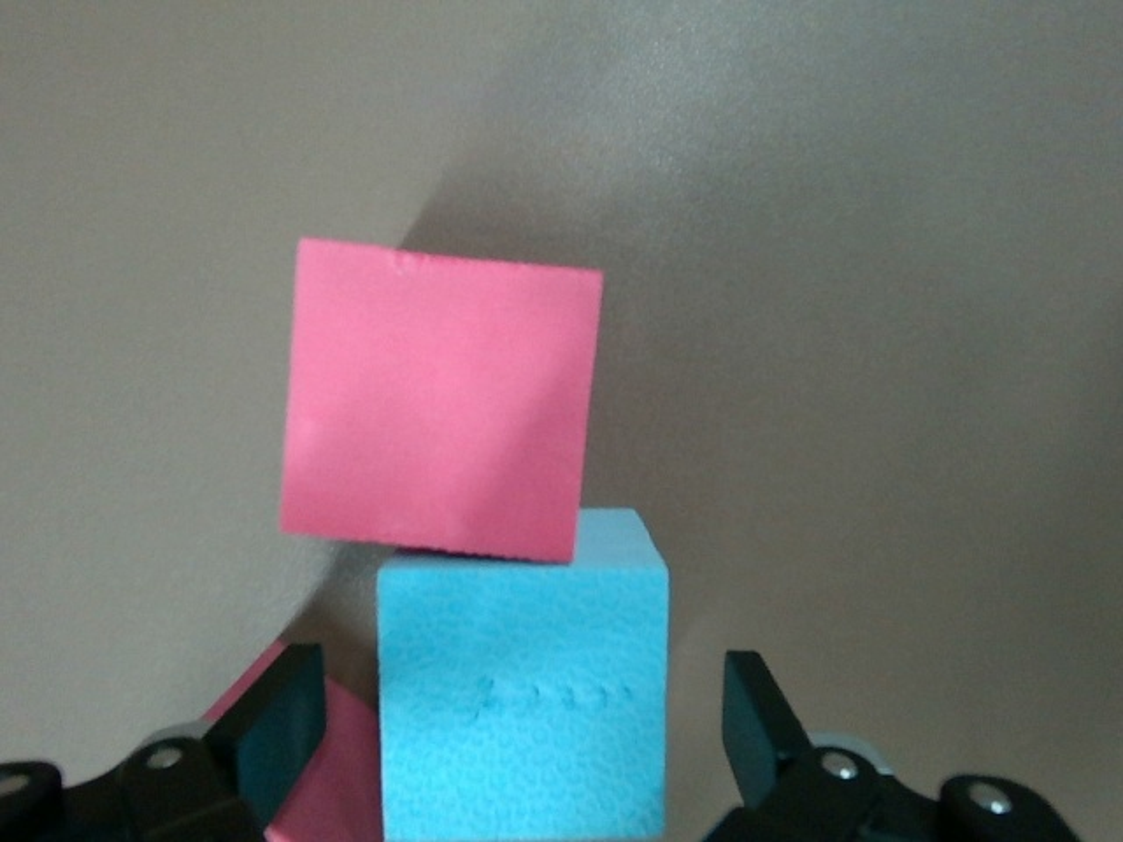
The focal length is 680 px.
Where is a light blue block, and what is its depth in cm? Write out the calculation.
Pixel: (523, 670)
Opposite edges: (380, 677), (666, 673)
Apparent size = √((666 − 380)² + (677 − 673)²) = 286 px
Actual size ≈ 5.8 cm
Distance from the camera = focal length × actual size / apparent size = 680 × 5.8 / 286 = 13.8 cm
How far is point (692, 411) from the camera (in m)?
0.196
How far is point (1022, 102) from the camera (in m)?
0.191
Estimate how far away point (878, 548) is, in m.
0.201
